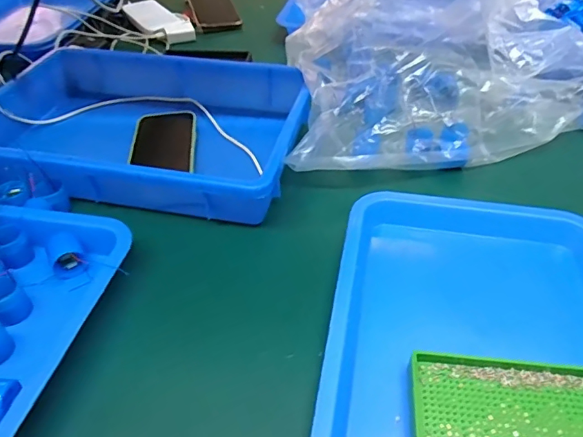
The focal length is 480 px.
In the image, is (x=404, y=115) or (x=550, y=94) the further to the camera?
(x=550, y=94)

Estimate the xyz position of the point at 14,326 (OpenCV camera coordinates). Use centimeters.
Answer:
(-22.8, 8.9, 39.3)

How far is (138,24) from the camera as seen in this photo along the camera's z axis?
0.88m

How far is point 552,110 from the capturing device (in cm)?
57.7

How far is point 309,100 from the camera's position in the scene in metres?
0.54

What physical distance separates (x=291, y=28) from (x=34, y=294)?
0.61 metres

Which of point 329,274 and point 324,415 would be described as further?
point 329,274

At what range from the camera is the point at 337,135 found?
509 millimetres

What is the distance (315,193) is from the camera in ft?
1.73

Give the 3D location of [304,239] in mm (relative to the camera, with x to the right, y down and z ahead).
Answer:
(13, 21, 475)

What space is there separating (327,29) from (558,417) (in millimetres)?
493

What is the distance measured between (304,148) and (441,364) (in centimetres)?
26.5

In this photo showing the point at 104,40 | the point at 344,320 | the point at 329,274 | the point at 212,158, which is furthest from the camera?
the point at 104,40

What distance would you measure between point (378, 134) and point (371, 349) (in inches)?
9.38

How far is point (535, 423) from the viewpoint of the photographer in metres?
0.31

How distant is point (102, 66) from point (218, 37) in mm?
251

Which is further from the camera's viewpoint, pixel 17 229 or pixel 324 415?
pixel 17 229

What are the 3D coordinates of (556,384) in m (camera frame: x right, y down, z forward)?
(0.183, 0.115, 0.329)

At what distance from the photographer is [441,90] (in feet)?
1.69

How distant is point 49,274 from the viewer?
0.43 metres

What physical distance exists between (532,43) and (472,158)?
232 mm

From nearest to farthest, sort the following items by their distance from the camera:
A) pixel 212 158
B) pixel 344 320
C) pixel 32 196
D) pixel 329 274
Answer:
pixel 344 320 < pixel 329 274 < pixel 32 196 < pixel 212 158

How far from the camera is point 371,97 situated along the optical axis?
1.691 feet
